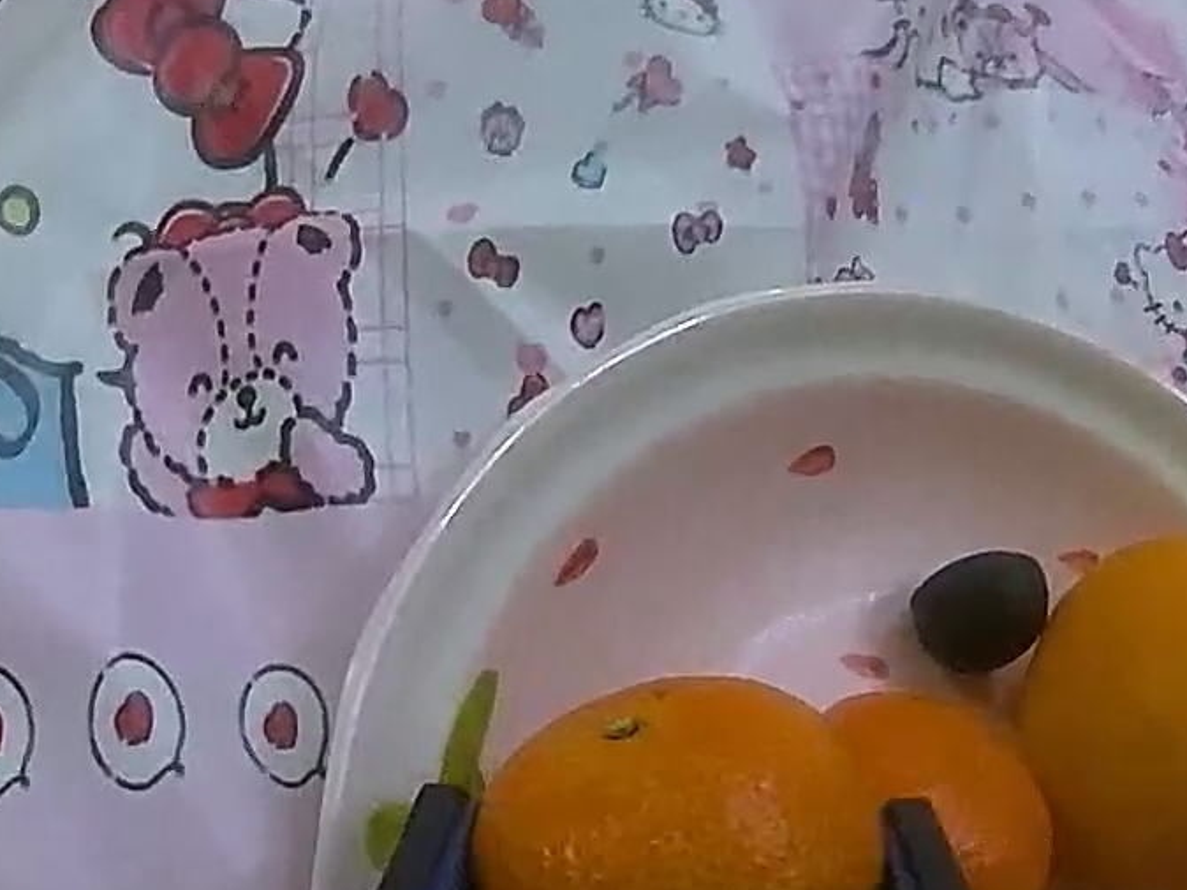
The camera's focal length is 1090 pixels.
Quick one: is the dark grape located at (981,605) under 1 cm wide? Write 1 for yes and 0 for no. 0
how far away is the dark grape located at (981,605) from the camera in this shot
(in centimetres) 17.5 cm
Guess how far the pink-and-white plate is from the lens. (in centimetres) 18.0 cm
